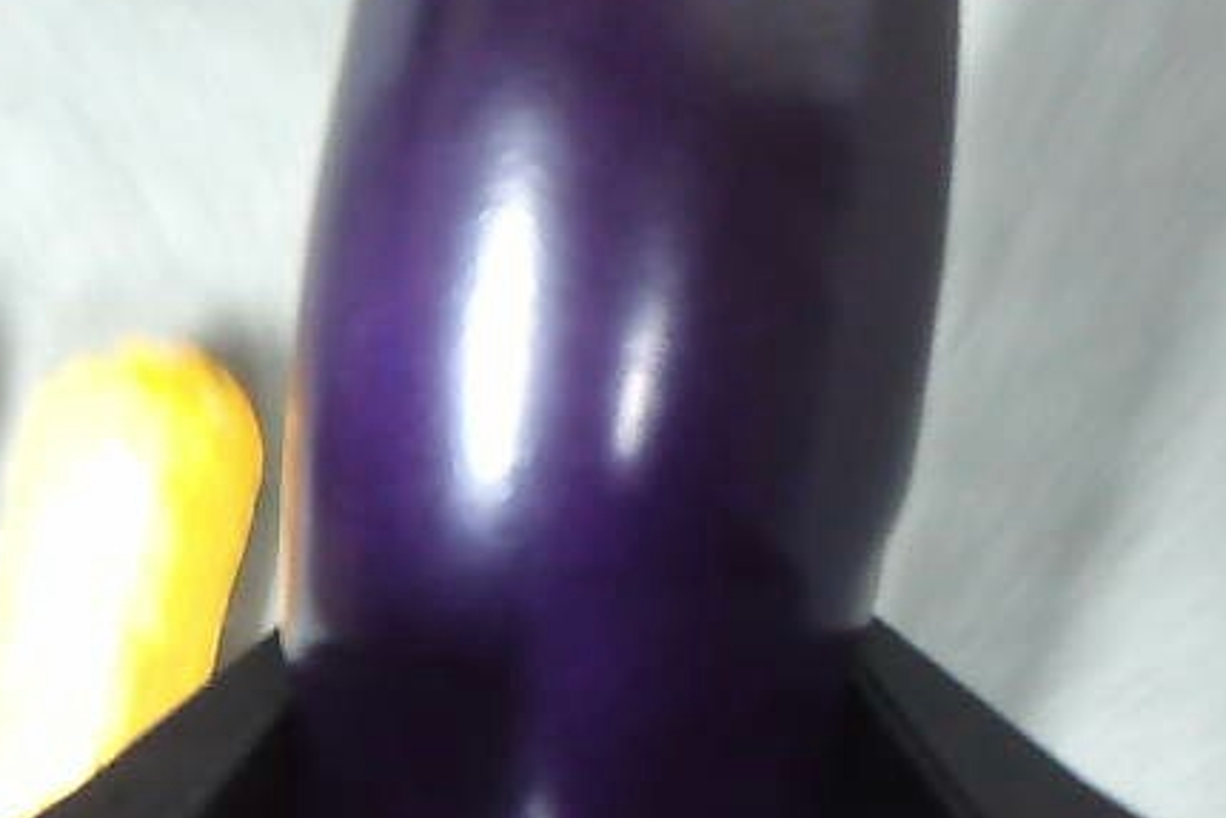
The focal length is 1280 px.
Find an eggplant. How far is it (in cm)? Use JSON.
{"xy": [620, 326], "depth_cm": 7.7}
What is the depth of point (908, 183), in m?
0.086
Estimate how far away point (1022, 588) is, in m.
0.231
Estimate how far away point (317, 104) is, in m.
0.272
